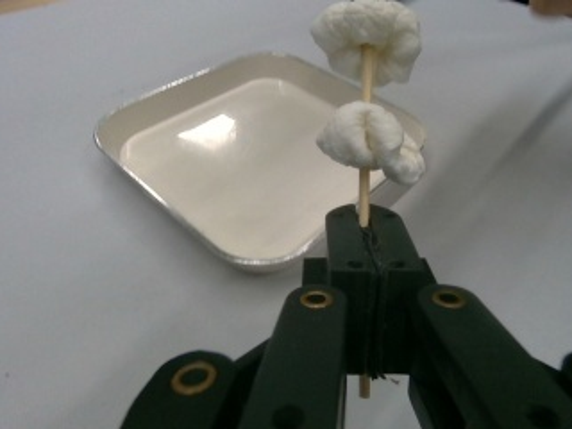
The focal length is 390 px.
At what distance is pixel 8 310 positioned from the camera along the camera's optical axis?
171 mm

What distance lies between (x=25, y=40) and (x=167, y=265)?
0.881ft

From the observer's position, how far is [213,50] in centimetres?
32.9

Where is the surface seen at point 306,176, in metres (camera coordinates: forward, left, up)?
(0.225, -0.012, 0.022)

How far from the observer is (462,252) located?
0.19m

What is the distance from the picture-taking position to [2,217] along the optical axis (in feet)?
0.68

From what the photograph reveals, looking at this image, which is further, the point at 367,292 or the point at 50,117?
the point at 50,117

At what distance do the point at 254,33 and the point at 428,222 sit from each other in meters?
0.25

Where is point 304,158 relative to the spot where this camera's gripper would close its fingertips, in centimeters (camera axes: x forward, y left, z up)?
(12.3, 0.8, 4.2)

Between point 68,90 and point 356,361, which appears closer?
point 356,361

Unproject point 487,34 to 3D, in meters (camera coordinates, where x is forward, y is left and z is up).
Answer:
(0.368, -0.200, 0.179)

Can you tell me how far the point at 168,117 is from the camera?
258mm

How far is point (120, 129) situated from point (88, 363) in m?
0.14

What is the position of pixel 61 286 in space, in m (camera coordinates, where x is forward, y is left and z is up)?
(0.179, 0.098, -0.032)

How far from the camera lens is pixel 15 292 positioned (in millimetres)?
177

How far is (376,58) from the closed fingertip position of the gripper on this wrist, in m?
0.06

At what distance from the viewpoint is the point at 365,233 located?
96 millimetres

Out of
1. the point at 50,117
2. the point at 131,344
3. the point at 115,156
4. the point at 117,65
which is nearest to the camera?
the point at 131,344

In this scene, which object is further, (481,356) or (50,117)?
(50,117)

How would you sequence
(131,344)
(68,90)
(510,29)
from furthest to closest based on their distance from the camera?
(510,29) → (68,90) → (131,344)

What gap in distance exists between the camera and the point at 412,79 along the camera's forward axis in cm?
30.6

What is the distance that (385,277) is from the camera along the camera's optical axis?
7.8 cm

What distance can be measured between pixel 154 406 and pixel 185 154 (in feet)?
0.65

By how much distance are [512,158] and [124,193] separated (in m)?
0.24

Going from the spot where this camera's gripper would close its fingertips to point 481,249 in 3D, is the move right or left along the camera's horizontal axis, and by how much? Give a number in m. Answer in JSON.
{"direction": "right", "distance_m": 0.081}

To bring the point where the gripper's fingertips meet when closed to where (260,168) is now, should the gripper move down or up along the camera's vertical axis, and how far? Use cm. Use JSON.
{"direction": "up", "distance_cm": 3.4}

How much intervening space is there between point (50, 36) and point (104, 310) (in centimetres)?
27.7
